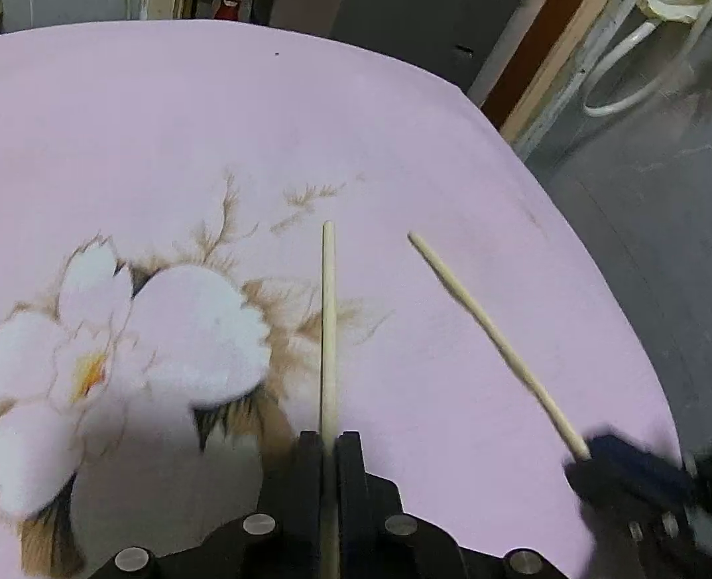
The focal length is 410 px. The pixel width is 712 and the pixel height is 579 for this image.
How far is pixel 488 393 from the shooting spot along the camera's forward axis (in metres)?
0.149

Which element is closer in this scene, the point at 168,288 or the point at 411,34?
the point at 168,288

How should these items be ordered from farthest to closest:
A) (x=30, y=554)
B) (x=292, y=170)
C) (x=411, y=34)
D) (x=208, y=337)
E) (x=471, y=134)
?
(x=411, y=34)
(x=471, y=134)
(x=292, y=170)
(x=208, y=337)
(x=30, y=554)

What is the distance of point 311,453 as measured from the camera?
0.332ft

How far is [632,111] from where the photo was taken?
0.625 metres

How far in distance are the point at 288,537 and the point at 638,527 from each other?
12.8 cm

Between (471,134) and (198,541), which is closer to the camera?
(198,541)

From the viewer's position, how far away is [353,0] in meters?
0.760

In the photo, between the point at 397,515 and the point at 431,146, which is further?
the point at 431,146

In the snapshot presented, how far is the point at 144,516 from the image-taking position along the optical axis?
0.274 feet

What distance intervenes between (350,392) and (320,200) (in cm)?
8.8

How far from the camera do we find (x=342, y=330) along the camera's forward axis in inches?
5.65

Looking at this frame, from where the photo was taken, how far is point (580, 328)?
193mm

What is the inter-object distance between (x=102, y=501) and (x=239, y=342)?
0.213 ft

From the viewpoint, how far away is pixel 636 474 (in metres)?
0.118

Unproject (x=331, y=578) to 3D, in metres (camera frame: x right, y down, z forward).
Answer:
(-0.005, 0.078, 0.091)

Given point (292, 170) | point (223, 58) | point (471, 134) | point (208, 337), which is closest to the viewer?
point (208, 337)

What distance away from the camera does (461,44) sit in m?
0.944

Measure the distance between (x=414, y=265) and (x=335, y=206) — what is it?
0.043m

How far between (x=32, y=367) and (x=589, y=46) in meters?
0.890

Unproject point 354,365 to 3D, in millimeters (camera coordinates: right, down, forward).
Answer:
(0, 26, 137)

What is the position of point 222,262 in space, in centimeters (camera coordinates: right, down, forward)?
(-4.7, -1.0, 13.9)

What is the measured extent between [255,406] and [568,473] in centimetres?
12.9
